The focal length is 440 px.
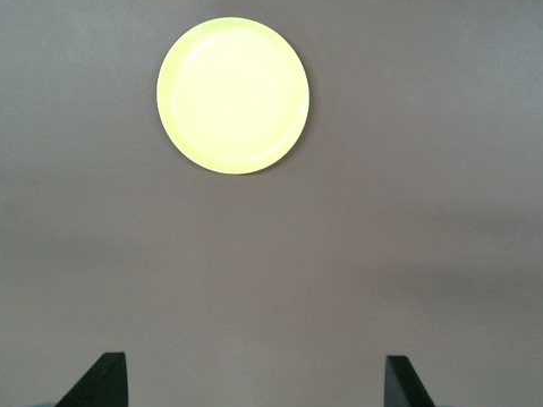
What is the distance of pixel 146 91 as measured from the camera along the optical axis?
1.837 feet

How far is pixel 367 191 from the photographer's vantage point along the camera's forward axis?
0.568m

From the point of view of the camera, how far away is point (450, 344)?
60.8 cm

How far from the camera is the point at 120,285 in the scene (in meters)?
0.623

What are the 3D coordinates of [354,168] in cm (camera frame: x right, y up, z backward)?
(10.7, 4.5, -56.3)

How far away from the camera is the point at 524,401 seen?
0.620 metres

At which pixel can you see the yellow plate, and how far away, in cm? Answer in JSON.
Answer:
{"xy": [232, 94], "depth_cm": 54.8}

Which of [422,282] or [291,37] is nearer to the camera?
[291,37]

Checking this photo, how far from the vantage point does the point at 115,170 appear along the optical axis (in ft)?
1.924

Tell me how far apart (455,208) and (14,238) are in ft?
1.972

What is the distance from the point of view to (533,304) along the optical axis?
1.923ft

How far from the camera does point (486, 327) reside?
23.55 inches

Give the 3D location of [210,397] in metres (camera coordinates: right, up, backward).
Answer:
(-0.091, -0.290, -0.655)

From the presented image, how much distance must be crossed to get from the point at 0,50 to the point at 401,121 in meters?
0.512

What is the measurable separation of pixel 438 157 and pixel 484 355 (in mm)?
296

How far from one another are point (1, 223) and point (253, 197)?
35.1 cm

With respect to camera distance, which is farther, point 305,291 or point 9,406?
point 9,406

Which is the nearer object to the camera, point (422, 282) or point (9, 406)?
point (422, 282)
